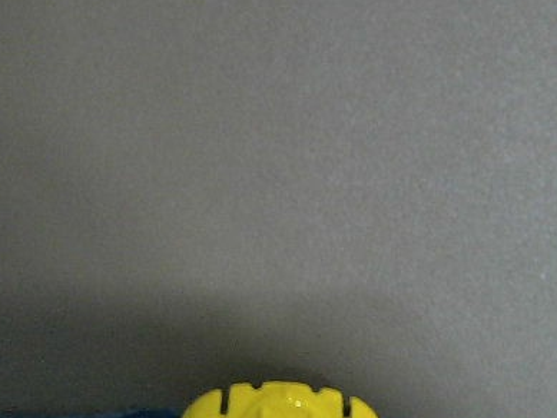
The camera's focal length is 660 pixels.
<question>pixel (16, 29) further than 10 in from cam
(A) No (B) Yes</question>
<answer>A</answer>
<question>Could you estimate how far pixel (152, 262) is from the camera?
(A) 5.3 in (B) 3.3 in</question>
<answer>A</answer>
<question>Quick one: depth of pixel (503, 285)?
(A) 5.5 in (B) 8.6 in</question>
<answer>A</answer>
<question>Tell me how far into the scene pixel (99, 102) sits, measured from the camera.
(A) 9.5 in (B) 5.0 in</question>
<answer>B</answer>
<question>How much distance separates the camera from pixel (450, 262)?
(A) 5.4 in (B) 10.5 in (C) 2.8 in</question>
<answer>A</answer>
